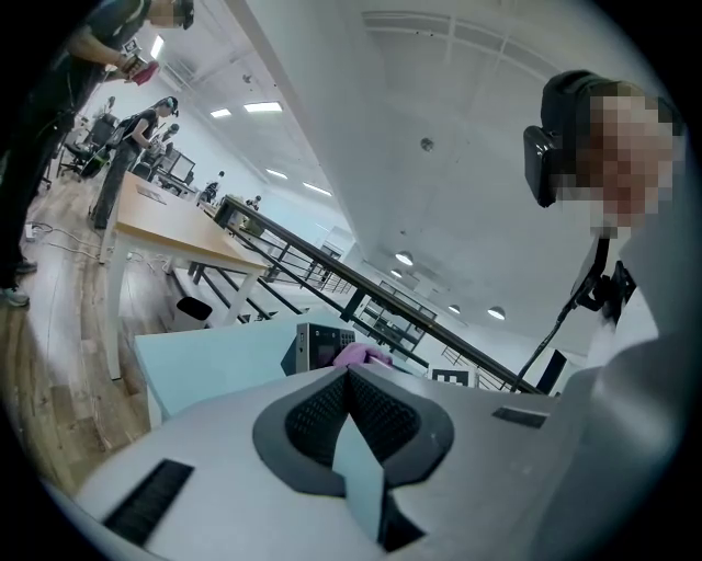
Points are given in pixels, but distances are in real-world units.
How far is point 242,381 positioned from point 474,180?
339.6cm

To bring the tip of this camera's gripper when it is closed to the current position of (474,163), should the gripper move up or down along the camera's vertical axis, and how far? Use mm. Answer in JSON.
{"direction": "up", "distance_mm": 1823}

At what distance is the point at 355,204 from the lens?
3660 mm

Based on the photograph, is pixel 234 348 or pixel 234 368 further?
pixel 234 348

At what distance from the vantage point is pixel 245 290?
93.6 centimetres

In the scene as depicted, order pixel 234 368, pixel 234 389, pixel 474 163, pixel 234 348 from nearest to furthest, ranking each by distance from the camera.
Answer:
pixel 234 389 → pixel 234 368 → pixel 234 348 → pixel 474 163

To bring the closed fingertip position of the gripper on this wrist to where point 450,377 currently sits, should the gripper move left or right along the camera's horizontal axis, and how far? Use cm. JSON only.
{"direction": "right", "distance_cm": 13.3}

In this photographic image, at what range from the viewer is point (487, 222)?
2.622m

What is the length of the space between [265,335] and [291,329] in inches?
4.60

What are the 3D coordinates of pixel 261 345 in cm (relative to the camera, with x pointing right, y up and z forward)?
(-18.4, -13.8, 30.4)

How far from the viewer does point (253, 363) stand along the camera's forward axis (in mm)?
245

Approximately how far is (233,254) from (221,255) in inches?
4.51

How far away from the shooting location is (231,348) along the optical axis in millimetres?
238

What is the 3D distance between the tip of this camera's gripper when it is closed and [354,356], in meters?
0.200

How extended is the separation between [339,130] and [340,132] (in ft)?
0.095

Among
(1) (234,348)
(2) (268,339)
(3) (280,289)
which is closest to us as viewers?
(1) (234,348)

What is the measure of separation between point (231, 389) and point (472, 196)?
11.729ft

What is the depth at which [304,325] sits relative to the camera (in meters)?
0.277

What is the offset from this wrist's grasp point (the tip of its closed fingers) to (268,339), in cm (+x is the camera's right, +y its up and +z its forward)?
(-19.5, -8.3, 23.0)

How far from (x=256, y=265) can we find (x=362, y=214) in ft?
12.390

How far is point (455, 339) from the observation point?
87.4cm

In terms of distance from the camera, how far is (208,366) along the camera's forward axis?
175 millimetres

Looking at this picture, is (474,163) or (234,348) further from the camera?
(474,163)

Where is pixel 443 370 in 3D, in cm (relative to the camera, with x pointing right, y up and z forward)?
(13.5, -13.3, 20.3)

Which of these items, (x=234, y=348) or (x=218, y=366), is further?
(x=234, y=348)

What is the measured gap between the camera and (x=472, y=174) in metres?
2.034

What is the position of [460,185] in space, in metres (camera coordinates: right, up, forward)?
(1.903, 1.633, 2.341)
